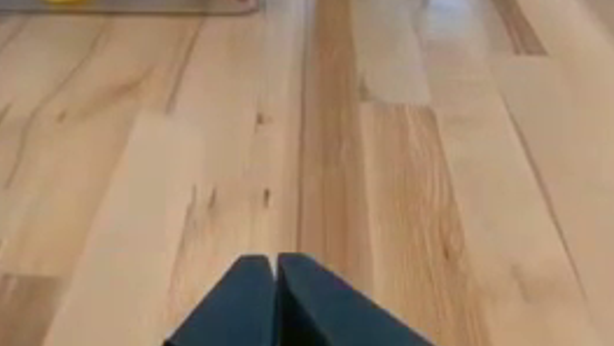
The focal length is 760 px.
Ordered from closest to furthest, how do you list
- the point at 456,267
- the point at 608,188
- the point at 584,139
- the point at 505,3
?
1. the point at 456,267
2. the point at 608,188
3. the point at 584,139
4. the point at 505,3

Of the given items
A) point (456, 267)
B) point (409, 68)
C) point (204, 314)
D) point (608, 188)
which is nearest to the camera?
point (204, 314)

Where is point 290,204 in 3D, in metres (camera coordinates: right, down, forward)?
(-0.009, 0.016, 0.381)

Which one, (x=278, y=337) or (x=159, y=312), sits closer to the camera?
(x=278, y=337)

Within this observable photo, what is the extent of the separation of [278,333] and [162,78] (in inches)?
16.18

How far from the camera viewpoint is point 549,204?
0.396 metres

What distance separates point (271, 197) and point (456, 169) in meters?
0.103

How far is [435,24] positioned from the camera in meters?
0.576

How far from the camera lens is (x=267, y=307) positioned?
8.6 centimetres

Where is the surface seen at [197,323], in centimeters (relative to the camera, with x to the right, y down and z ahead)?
(-1.2, 1.6, 8.0)

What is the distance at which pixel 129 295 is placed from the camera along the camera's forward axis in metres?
0.318

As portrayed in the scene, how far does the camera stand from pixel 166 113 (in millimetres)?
446

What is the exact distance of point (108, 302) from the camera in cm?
31.4

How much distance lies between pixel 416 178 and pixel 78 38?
27.1 cm

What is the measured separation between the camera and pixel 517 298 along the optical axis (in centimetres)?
33.6

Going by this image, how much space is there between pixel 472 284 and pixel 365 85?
185mm

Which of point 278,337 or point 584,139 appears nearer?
point 278,337

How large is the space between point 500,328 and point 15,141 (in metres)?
0.271

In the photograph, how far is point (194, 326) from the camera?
0.079 meters

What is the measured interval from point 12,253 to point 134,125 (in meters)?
0.124

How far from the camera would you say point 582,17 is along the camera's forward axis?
601 mm

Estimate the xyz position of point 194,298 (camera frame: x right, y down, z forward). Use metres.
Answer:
(-0.049, 0.053, 0.321)

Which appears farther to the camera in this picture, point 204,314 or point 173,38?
point 173,38
